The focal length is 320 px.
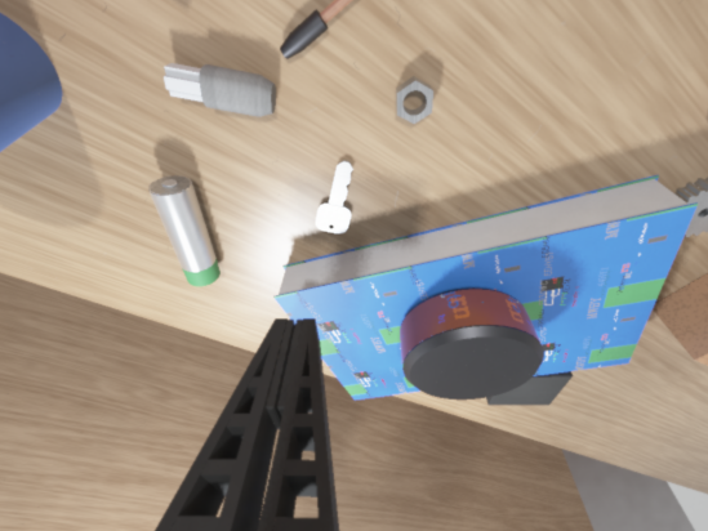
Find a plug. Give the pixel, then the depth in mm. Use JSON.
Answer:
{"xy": [222, 88], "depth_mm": 135}

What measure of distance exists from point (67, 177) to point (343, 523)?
62.6 cm

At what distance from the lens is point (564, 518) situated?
0.826 metres

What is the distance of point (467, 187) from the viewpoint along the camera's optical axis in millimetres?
178

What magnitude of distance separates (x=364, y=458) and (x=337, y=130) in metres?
0.658

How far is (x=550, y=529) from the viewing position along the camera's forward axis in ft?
2.564

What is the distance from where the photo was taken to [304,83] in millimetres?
144

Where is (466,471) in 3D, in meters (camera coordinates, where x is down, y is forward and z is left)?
(0.476, 0.753, -0.263)

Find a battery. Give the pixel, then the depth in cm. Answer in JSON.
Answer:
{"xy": [186, 228], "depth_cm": 18.2}

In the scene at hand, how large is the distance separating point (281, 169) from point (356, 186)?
0.139 feet

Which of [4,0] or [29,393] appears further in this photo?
[29,393]

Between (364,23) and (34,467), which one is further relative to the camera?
(34,467)

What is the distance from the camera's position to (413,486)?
26.02 inches

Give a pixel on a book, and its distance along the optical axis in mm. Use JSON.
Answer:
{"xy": [524, 254], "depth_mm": 173}

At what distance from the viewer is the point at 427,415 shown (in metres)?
0.792

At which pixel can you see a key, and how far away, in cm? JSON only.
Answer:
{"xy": [335, 205], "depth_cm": 18.7}

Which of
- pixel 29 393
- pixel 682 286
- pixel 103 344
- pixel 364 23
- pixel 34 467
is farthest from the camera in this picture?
pixel 103 344

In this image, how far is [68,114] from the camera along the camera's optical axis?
6.27 inches

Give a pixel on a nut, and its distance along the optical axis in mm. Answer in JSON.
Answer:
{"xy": [418, 111], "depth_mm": 146}

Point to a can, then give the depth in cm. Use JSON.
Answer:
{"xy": [470, 344], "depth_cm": 17.4}

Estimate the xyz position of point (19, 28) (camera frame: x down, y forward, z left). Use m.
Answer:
(-0.099, 0.134, 0.138)

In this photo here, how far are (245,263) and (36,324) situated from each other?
0.491 meters

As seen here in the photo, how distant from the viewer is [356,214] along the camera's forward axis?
19.4 cm
